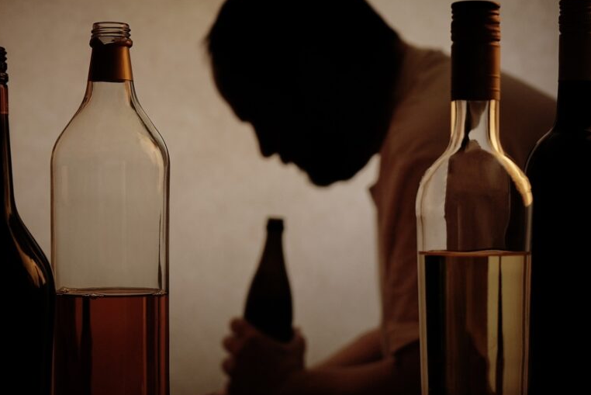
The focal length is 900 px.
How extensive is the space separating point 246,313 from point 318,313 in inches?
7.2

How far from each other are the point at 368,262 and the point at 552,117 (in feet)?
2.22

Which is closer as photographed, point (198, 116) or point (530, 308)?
point (530, 308)

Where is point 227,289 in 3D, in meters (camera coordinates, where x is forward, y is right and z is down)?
(2.20, -0.17, 0.23)

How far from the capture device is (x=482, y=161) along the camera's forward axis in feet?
1.67

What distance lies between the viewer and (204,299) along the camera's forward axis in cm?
221

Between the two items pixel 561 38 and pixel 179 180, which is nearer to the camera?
pixel 561 38

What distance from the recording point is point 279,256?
2235mm

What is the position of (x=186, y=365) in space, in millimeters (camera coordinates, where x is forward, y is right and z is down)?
(2218, -271, 417)

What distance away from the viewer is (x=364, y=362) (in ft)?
6.95

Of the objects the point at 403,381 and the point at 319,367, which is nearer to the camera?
the point at 403,381

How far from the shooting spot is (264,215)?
7.26ft

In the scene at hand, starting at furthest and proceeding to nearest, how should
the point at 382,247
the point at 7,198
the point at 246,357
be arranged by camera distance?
the point at 246,357
the point at 382,247
the point at 7,198

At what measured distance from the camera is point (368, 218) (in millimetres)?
2192

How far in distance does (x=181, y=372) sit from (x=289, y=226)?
1.49ft

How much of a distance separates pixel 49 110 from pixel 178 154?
34 cm

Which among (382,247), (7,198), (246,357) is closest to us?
(7,198)

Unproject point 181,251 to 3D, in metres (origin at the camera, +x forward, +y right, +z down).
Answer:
(2.21, -0.28, 0.13)

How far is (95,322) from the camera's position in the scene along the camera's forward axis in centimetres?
55

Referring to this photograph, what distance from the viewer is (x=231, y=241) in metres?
2.22

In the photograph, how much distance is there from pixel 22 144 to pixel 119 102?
1.72 metres

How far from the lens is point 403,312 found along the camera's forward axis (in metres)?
1.59

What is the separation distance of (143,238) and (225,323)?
166 cm
